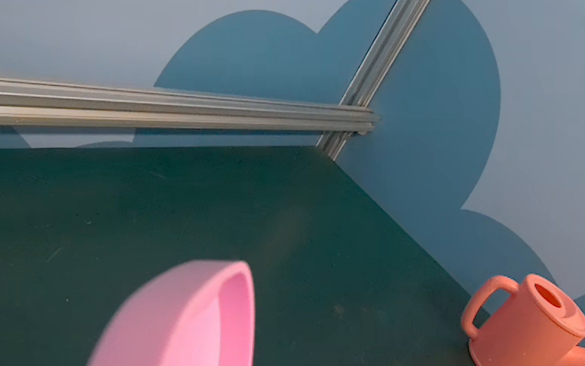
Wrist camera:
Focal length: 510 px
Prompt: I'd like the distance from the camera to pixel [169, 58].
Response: Maybe 57.9 cm.

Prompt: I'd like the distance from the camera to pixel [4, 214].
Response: Maybe 43.1 cm.

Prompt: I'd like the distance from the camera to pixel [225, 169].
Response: Maybe 66.3 cm.

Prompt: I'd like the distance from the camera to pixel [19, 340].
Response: Maybe 35.5 cm.

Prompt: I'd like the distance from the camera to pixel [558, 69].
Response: Maybe 68.2 cm.

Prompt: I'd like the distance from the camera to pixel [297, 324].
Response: Maybe 50.5 cm.

